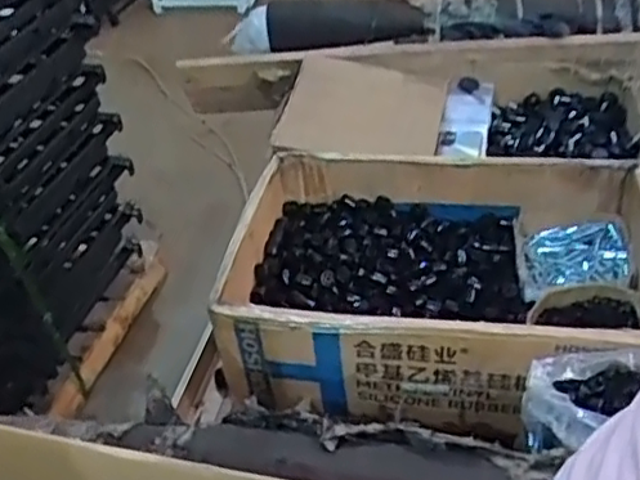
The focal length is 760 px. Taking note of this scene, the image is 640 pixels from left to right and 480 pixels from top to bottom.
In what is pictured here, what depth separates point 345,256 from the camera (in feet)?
3.55

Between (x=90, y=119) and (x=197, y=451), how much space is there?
4.780 feet

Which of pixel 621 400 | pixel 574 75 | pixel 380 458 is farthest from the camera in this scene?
pixel 574 75

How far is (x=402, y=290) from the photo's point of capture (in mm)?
1043

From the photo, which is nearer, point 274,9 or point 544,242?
point 544,242

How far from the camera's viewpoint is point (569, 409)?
70.2cm

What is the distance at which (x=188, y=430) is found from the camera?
73.0 cm

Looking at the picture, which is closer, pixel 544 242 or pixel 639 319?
pixel 639 319

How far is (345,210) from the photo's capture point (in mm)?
1148

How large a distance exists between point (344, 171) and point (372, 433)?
0.52 meters

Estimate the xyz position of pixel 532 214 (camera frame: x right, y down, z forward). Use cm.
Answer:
(29.9, -3.6, 106.8)

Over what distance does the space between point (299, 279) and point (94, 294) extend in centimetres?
117.3

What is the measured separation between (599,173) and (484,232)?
0.623 ft

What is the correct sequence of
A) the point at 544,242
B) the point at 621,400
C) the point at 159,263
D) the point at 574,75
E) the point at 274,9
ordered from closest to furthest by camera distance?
the point at 621,400 → the point at 544,242 → the point at 574,75 → the point at 274,9 → the point at 159,263

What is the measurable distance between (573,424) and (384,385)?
24.6 centimetres

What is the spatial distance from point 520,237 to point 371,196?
0.23 metres

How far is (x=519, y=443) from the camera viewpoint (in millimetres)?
886

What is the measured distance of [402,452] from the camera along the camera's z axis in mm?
688

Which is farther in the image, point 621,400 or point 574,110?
point 574,110

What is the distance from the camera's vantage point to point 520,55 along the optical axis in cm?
125.4

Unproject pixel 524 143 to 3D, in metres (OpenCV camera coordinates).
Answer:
(0.342, -0.161, 1.266)

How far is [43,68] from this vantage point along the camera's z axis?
1908mm

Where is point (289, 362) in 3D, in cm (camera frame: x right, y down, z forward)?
(-3.7, 14.5, 89.8)
